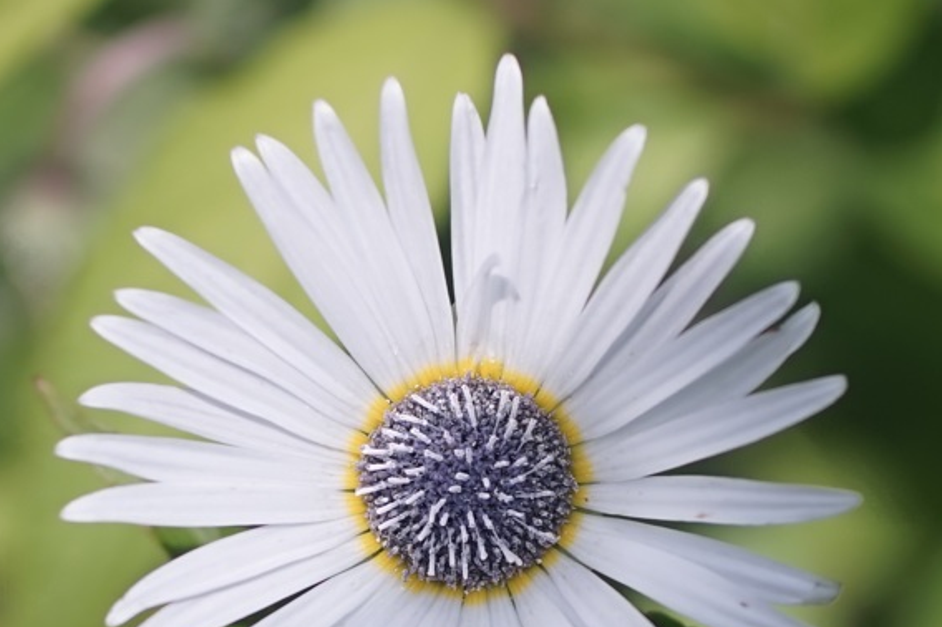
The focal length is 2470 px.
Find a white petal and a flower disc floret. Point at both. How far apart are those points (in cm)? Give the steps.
White petal: at (500, 221), depth ≈ 15.4 cm
Flower disc floret: at (466, 481), depth ≈ 16.9 cm
Gap across the image ≈ 1.7 cm
Depth gap = 16.9 − 15.4 = 1.5 cm
Distance = √(gap across the image² + depth gap²) = √(1.7² + 1.5²) = 2.3 cm
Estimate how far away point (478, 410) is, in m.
0.171
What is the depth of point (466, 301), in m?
0.161
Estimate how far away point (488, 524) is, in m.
0.168
